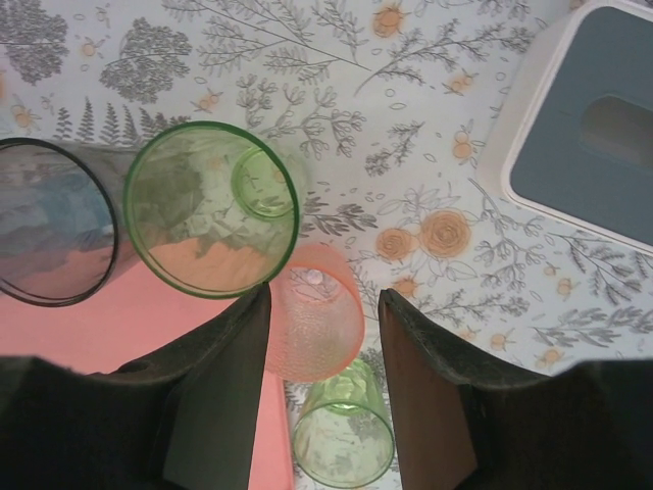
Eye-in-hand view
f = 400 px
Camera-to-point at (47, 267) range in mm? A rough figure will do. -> Around 221 mm.
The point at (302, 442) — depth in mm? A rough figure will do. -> It's roughly 295 mm from the lens.
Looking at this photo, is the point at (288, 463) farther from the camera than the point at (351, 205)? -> Yes
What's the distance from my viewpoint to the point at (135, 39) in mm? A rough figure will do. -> About 298 mm.
